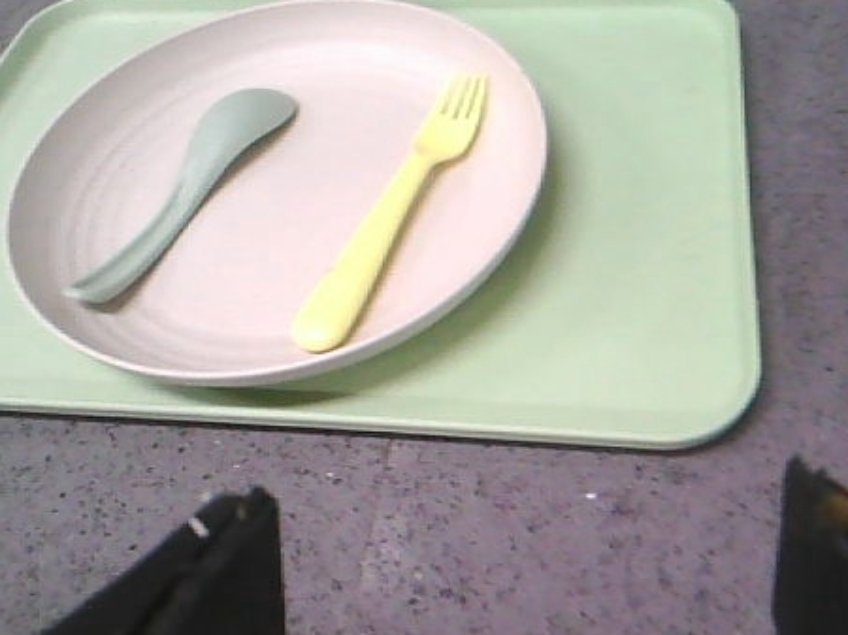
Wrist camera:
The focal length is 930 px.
Scanning this image right to left, as in Arabic, would you reach the spoon at (244, 115) before or after the centre?

After

If the camera were level and pointing due south, would the tray at (609, 336) be toward the west or east?

West

To slide the spoon at (244, 115) away from the centre of the photo, which side of it should you push on, left or right?

Right

